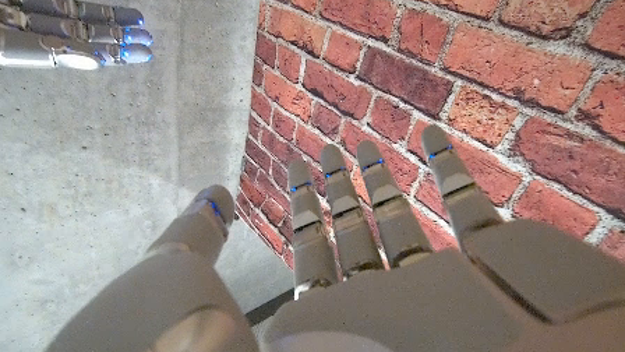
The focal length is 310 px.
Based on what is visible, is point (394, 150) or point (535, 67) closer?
point (535, 67)

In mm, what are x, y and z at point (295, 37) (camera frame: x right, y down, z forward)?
(-39, -286, 724)

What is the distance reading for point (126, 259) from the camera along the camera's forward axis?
978 mm

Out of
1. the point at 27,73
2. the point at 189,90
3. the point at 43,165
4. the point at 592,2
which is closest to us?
the point at 592,2

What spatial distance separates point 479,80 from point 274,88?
499mm

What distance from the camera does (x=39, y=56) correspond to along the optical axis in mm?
257

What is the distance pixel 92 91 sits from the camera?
2.396ft

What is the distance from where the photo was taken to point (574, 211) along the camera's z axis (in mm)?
395

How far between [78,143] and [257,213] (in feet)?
1.606

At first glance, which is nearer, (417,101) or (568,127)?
(568,127)

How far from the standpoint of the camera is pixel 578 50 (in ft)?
1.225

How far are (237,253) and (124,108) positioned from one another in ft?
2.468

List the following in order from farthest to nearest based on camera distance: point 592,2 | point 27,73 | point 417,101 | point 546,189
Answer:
1. point 27,73
2. point 417,101
3. point 546,189
4. point 592,2

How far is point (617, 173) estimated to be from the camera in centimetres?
36.0

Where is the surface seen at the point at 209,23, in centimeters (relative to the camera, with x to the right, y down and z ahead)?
(-26.4, -36.0, 83.4)

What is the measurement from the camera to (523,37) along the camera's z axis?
0.411m

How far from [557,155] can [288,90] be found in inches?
21.83

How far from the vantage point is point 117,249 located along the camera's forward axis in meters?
0.946

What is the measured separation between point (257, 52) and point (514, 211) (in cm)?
68.1

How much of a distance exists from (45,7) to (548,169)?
572mm

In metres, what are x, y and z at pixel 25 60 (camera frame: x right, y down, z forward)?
(-0.225, -0.082, 0.254)

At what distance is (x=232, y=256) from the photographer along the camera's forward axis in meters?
1.347

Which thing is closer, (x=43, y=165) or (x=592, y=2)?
(x=592, y=2)
